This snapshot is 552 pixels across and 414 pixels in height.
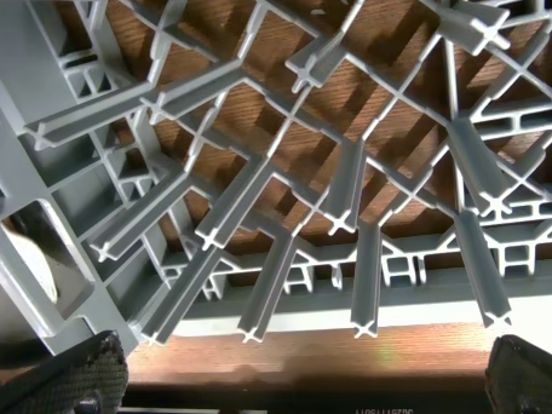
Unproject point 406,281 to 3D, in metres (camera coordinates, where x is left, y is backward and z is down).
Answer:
(-0.083, -0.242, 0.047)

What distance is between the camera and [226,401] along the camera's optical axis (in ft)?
1.17

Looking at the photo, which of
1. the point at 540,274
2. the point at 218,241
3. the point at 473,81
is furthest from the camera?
the point at 540,274

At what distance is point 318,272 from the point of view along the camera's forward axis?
26.5 centimetres

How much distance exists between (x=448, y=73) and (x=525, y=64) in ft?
0.11

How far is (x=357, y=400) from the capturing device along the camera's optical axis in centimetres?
31.5

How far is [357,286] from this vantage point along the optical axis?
0.616 feet

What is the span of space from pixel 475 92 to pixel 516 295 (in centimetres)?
11.8

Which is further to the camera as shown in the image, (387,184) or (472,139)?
(387,184)

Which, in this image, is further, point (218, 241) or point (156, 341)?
point (156, 341)

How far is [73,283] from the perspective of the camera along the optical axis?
0.749 feet

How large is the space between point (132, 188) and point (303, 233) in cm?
11.3

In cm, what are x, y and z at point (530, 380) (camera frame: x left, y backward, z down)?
(-5.2, -7.5, 3.5)

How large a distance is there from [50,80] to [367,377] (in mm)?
295

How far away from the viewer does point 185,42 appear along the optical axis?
19.5 cm

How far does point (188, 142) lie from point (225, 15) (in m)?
0.08

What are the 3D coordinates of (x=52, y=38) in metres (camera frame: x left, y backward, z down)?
(0.119, -0.219, -0.090)

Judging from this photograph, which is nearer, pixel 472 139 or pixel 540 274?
pixel 472 139

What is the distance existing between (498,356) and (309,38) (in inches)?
6.65

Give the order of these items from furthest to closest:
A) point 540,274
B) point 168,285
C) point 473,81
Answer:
point 168,285 → point 540,274 → point 473,81

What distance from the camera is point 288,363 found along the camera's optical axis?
0.33 meters

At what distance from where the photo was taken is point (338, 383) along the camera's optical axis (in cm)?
32.2

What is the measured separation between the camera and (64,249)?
0.23 metres
